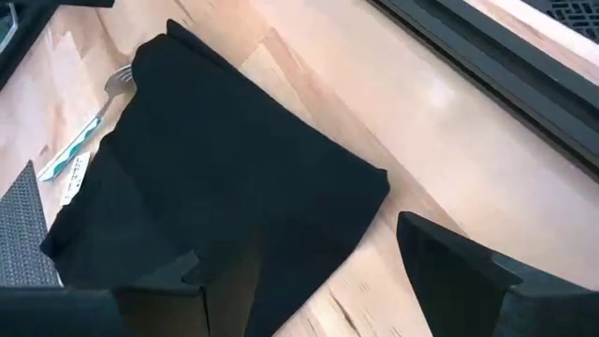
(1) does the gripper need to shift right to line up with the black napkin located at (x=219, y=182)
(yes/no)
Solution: No
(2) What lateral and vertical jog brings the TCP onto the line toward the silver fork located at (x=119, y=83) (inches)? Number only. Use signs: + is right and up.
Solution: [-7.2, 1.3]
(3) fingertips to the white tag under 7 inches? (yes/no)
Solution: No
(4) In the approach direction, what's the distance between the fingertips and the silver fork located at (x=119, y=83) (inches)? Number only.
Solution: 7.9
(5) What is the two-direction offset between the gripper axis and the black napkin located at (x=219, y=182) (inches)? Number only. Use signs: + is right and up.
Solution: [-2.6, -1.0]
